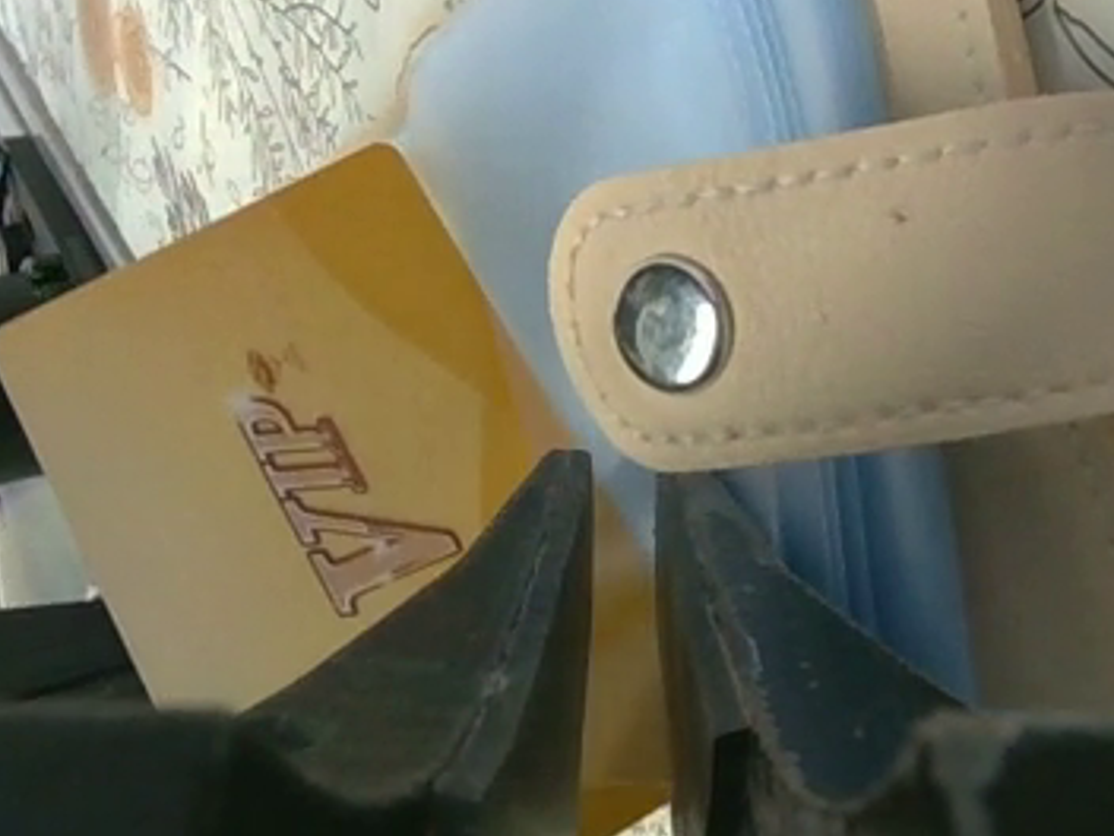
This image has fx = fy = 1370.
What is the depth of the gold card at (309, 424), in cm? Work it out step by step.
Physical size ≈ 5.5 cm
Edge pixels: (76, 541), (498, 330)
Apparent size = sqrt((498 - 76)^2 + (541 - 330)^2) = 472 px
Depth = focal length * physical size / apparent size = 1370 * 5.5 / 472 = 16.0 cm
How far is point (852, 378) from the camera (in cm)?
9.6
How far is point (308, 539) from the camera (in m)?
0.158
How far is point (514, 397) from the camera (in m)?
0.162
